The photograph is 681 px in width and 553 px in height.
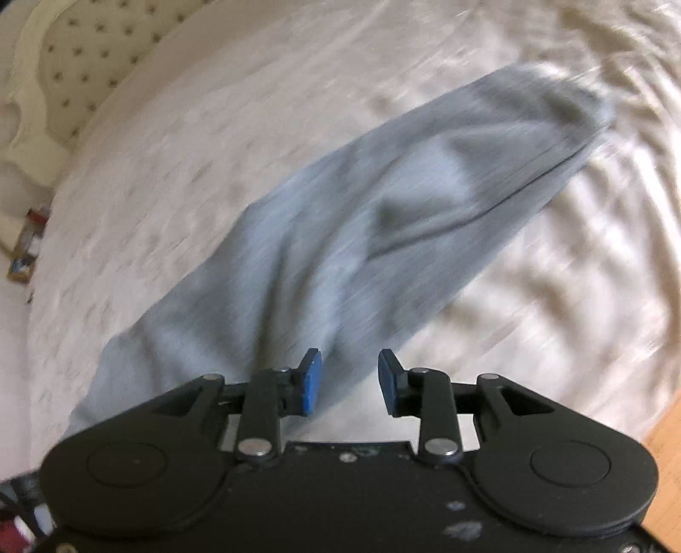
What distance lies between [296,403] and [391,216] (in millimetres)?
146

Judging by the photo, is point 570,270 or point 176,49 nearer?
point 570,270

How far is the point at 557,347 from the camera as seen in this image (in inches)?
5.90

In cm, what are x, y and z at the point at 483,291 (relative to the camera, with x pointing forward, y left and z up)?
(17.3, -7.7, -0.1)

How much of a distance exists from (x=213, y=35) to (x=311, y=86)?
674mm

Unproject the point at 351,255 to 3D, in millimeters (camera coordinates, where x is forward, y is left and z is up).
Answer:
(210, -2, 22)

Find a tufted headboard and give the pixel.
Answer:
[72,55]

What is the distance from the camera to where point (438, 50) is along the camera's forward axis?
268mm

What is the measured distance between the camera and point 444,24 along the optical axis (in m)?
0.278

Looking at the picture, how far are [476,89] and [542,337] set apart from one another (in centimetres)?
21.4

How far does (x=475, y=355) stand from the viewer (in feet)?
0.539

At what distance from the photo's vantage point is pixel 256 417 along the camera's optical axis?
0.228 feet

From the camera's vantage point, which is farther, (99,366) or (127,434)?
(99,366)

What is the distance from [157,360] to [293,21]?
60.0 cm

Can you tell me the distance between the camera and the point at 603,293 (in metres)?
0.145

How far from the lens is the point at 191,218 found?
32.7 cm

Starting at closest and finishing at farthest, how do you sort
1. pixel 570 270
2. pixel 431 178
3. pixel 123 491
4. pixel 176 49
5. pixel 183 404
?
pixel 123 491
pixel 183 404
pixel 570 270
pixel 431 178
pixel 176 49

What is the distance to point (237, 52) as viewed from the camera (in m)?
0.480

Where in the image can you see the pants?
[383,221]
